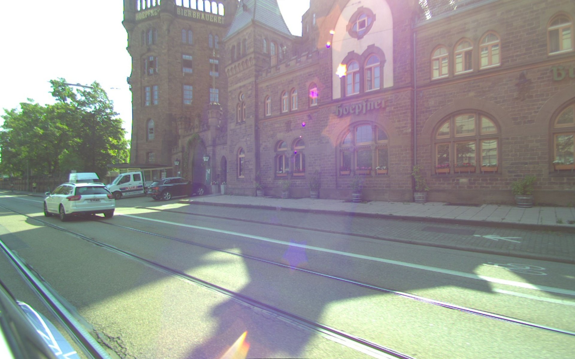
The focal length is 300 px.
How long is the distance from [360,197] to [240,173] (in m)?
10.4

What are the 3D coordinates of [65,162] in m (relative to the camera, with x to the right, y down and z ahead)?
(-34.16, -2.43, 46.92)

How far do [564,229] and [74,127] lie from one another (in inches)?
2506

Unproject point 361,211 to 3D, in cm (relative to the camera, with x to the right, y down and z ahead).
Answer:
(307, 126, 1171)

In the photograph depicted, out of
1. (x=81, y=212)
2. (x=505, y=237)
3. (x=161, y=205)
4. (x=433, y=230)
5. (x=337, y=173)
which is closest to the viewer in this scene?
(x=505, y=237)

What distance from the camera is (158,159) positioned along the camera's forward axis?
33728 mm

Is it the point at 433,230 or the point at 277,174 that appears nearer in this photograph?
the point at 433,230

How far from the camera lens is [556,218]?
8.73 meters

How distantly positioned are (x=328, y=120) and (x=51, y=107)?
180 feet

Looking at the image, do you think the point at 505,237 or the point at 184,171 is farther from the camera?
the point at 184,171

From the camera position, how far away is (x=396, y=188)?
1402 cm

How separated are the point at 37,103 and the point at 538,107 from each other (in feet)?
223

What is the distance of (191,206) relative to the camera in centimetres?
1786

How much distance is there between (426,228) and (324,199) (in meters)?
7.87

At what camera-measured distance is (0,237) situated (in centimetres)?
836

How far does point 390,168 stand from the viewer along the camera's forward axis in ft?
46.7

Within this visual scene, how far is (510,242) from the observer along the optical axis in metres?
7.02

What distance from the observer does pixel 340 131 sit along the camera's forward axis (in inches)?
631

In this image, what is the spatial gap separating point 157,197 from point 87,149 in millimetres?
43219

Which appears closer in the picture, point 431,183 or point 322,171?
point 431,183

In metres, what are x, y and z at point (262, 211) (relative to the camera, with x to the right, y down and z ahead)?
(-0.94, 1.52, 14.03)

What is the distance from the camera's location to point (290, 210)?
532 inches

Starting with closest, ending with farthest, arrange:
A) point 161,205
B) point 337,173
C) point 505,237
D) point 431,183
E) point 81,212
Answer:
point 505,237
point 81,212
point 431,183
point 337,173
point 161,205
